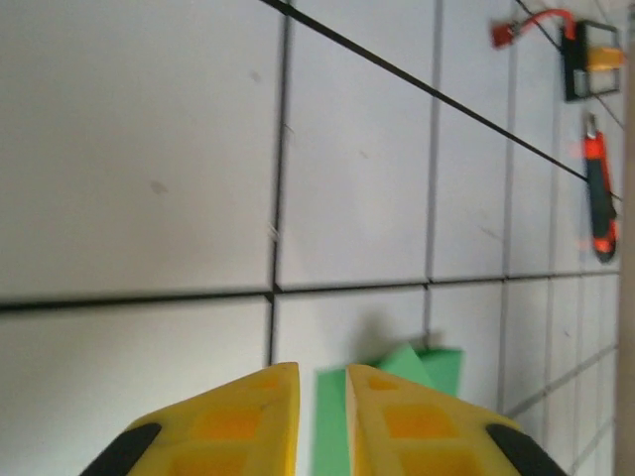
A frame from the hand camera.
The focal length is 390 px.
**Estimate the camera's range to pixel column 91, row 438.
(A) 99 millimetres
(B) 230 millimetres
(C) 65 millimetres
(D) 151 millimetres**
A

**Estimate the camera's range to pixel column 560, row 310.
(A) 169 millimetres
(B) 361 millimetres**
B

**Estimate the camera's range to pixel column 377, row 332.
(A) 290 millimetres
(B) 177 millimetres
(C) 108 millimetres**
B

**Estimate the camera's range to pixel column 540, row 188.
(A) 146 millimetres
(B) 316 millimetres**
B

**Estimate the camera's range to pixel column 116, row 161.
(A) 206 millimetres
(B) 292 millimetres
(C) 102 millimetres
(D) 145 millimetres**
C

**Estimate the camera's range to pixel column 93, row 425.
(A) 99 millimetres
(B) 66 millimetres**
A

